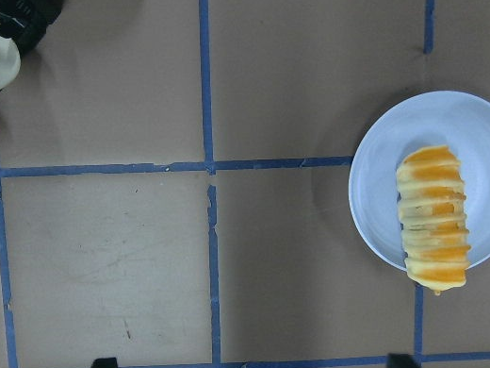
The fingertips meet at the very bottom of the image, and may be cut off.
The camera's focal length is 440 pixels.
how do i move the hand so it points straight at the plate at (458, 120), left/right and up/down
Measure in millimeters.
right 254mm / up 118mm
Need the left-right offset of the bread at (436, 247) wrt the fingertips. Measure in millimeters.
right 212mm
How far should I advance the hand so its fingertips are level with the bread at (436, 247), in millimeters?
288mm
